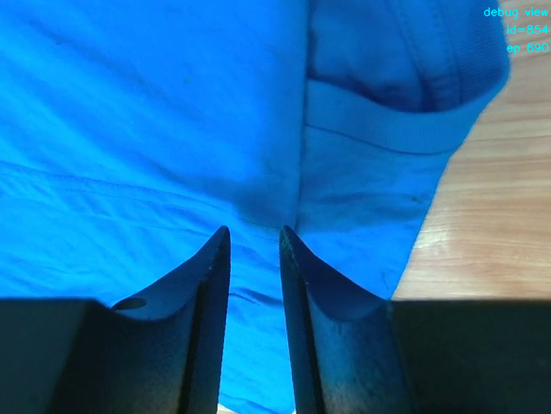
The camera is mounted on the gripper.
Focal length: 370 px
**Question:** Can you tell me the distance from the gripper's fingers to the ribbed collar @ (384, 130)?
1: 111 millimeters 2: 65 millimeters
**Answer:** 2

